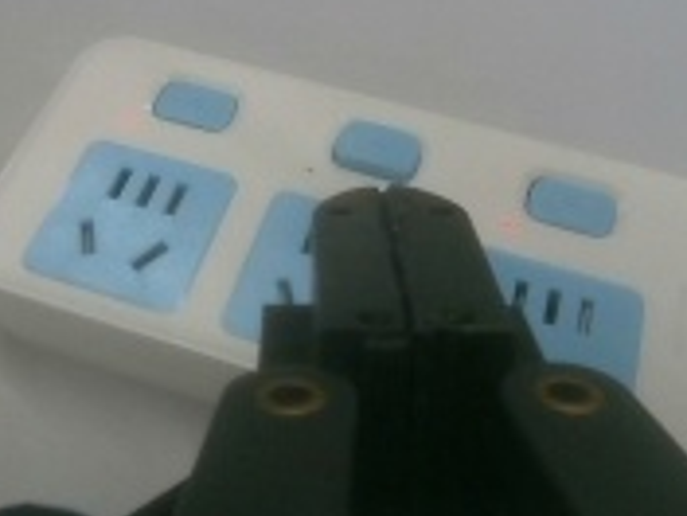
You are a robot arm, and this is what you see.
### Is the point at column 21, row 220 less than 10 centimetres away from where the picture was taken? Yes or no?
No.

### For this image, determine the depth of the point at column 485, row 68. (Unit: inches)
9.4 inches.

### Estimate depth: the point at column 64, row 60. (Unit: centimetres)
23.1 centimetres.

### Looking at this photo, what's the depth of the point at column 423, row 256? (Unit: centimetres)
9.6 centimetres.

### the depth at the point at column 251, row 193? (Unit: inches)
6.9 inches.

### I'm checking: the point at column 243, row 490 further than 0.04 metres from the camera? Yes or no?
Yes.

